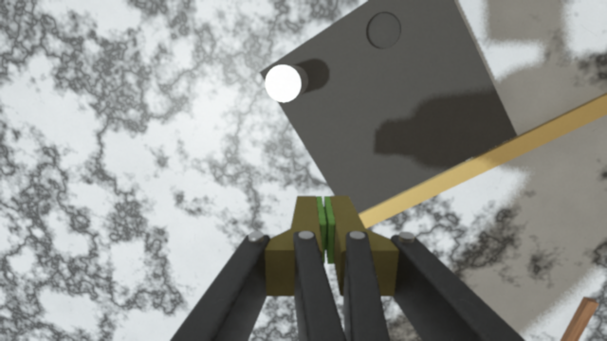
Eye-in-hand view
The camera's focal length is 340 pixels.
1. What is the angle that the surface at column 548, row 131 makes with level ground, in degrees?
About 0°
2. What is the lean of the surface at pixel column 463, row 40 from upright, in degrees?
About 90°
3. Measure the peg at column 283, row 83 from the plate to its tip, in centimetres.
About 4.1cm
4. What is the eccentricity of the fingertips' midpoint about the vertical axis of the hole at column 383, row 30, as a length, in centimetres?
About 8.7cm
